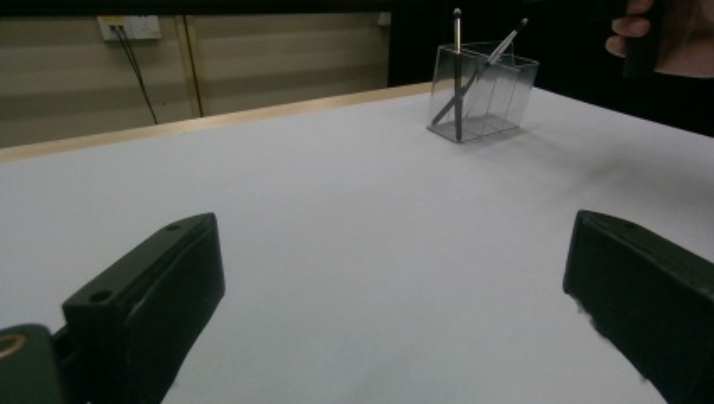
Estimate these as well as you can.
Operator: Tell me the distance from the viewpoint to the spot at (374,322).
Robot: about 21.4cm
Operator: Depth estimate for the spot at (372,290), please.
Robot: about 23.5cm
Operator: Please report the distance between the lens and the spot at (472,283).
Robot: about 24.5cm
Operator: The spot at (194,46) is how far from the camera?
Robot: about 136.0cm
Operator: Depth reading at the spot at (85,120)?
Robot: about 125.8cm
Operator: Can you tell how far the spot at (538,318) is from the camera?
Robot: about 22.3cm
